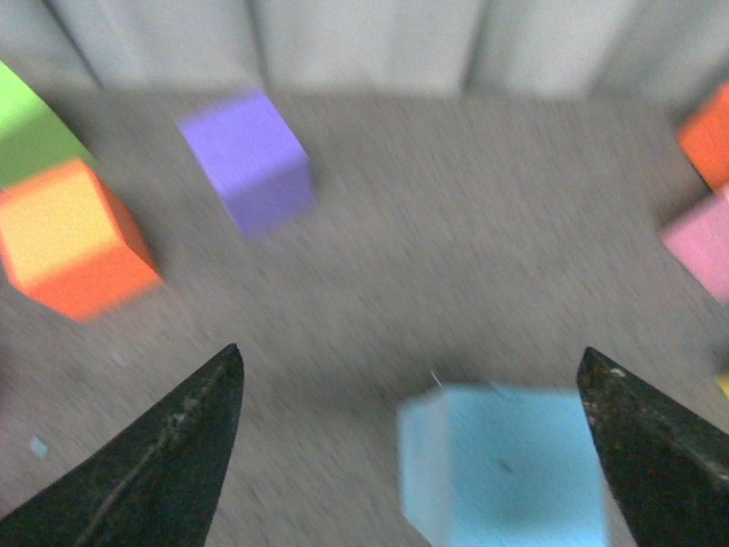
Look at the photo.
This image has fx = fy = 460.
**In terms of depth, which comes first from the camera: the spot at (638, 364) or the spot at (591, 393)? Return JSON.**
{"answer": "spot at (591, 393)"}

**Is the spot at (171, 159) nearer to the point the photo was taken from than the spot at (694, 486)? Return JSON.**
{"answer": false}

**Could you estimate how far the spot at (272, 317) is from the camera in centimetres? Return JSON.**
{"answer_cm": 29.2}

**What's the z-distance of the spot at (601, 299) from the camera in centimetres? Return JSON.**
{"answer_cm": 31.7}

**Depth estimate for the spot at (377, 260), please. Use centimetres. Return JSON.**
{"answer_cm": 31.3}

